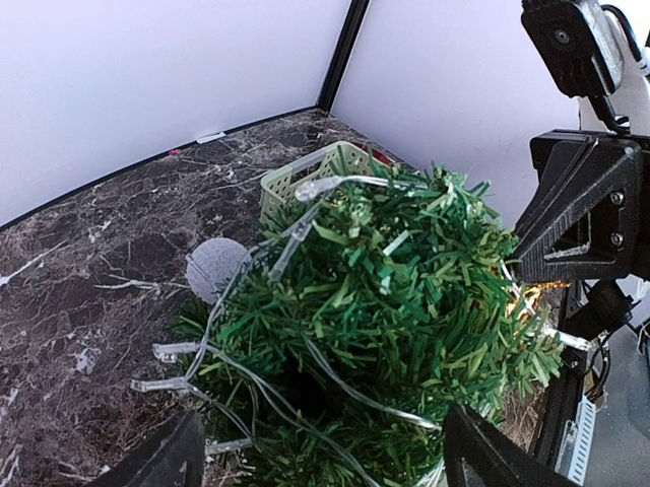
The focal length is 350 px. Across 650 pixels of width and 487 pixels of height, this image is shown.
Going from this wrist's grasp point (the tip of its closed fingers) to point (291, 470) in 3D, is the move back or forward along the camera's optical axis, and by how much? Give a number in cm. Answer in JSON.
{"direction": "forward", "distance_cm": 2.1}

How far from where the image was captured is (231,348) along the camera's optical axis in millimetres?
130

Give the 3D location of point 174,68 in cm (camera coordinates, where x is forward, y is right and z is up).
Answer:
(47.2, -22.5, 27.9)

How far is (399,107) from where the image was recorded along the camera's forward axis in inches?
30.24

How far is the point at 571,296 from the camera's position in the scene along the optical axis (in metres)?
0.586

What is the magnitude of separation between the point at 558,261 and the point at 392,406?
0.312 feet

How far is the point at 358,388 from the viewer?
4.45 inches

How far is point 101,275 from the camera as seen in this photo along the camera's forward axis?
356 mm

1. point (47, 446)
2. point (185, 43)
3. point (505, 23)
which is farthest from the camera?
point (505, 23)

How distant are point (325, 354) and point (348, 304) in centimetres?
2.5

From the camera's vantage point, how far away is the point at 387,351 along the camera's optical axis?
0.108 m

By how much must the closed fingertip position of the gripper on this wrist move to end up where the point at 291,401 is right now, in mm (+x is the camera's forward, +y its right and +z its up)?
(30, -12, -5)

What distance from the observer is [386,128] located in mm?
817

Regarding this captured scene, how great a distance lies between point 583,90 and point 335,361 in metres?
0.158

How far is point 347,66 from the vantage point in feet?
2.624

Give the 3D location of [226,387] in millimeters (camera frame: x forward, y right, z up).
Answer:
(136, -38, -60)

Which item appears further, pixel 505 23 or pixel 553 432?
pixel 505 23

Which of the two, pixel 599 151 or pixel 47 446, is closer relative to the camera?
pixel 599 151

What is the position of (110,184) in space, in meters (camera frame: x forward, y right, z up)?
(0.457, -0.310, 0.092)

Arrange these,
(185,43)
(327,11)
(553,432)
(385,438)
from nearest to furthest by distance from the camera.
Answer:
(385,438), (553,432), (185,43), (327,11)

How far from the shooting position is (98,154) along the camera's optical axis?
0.455m

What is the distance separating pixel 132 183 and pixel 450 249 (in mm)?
496

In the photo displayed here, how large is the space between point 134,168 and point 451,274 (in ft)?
1.732

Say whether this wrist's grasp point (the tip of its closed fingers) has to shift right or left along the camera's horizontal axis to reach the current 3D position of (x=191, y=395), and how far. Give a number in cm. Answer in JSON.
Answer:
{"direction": "left", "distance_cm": 12.3}

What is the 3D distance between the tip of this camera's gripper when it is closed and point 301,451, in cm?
3.1

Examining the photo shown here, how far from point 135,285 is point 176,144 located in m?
0.323

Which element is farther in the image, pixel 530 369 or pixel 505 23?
pixel 505 23
